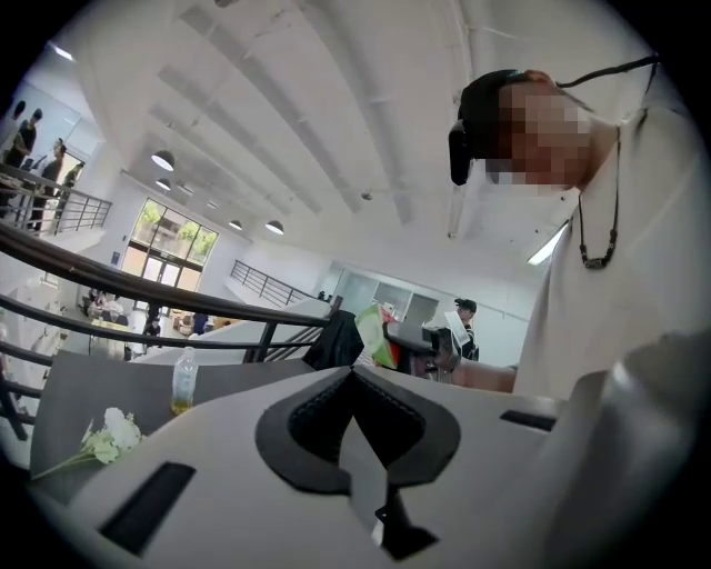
Operator: How far is the watermelon seen at 374,336 from me, looking through this camera (m)?
Robot: 0.21m
Operator: Assess if the spot at pixel 250,153 is at a larger distance from the camera than the spot at pixel 202,205.
Robot: No
Operator: Camera-wise, the spot at pixel 262,161 or the spot at pixel 314,366, which is closer?
Robot: The spot at pixel 314,366
Operator: I'd like to know the distance between the watermelon seen at 374,336 and the spot at pixel 321,288. (Unit: m)
Robot: 4.93m
Operator: How much farther than the spot at pixel 311,366 is the spot at pixel 363,196 from the camera (m)?
Robot: 1.35m
Operator: i need the depth for the spot at pixel 321,288
(Unit: m)
Robot: 5.05m
